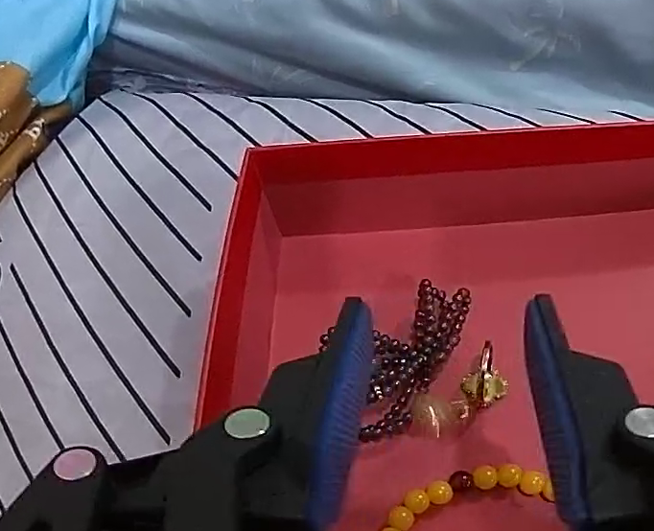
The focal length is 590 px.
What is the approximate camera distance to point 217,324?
165mm

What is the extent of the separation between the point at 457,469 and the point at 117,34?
32.3 centimetres

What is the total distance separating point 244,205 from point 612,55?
0.715 ft

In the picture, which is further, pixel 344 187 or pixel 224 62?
pixel 224 62

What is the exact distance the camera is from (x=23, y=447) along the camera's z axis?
0.669 feet

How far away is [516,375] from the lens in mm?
188

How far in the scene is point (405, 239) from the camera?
22.5cm

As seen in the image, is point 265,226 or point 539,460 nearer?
point 539,460

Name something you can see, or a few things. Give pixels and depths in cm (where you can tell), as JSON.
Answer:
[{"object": "gold hoop earring", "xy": [485, 385]}, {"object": "dark purple bead string", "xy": [422, 341]}, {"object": "red tray", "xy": [547, 145], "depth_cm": 18.9}]

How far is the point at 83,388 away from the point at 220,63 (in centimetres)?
21.1

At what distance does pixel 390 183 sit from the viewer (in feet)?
0.682

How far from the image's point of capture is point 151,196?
10.51 inches

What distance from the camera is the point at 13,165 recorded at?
299 mm

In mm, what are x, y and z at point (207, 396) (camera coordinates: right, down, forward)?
(-33, 35, 154)

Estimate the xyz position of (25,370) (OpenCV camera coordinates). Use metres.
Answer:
(-0.128, 0.048, 0.224)

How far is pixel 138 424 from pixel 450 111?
193 millimetres

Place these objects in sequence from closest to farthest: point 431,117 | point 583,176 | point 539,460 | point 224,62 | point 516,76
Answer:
point 539,460
point 583,176
point 431,117
point 516,76
point 224,62

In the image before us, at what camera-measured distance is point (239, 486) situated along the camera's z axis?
7.5 centimetres
